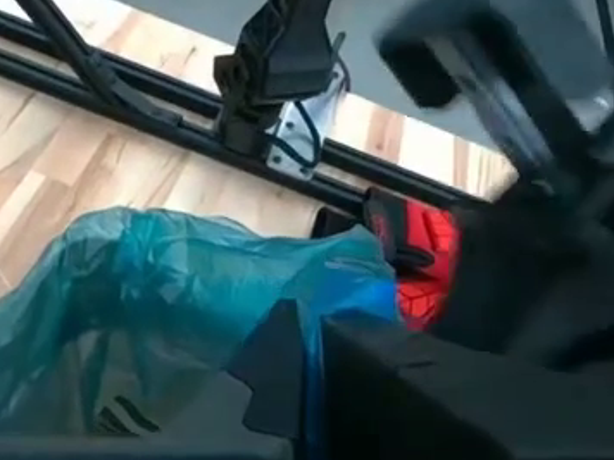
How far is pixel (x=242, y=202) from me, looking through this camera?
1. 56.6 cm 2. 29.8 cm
1
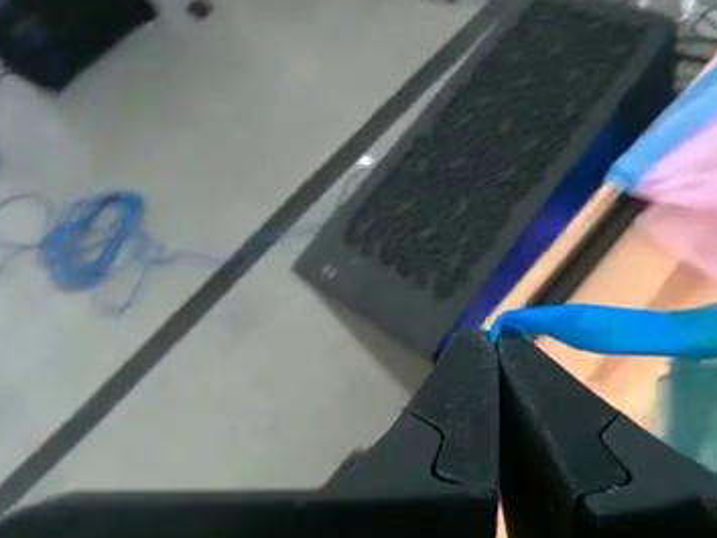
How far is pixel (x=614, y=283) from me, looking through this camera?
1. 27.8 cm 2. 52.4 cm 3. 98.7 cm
2
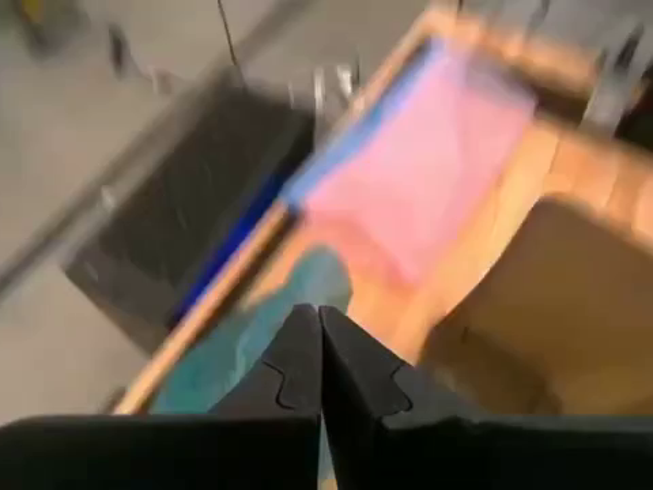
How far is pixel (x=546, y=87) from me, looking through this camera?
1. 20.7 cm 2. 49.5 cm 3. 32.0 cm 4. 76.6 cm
4
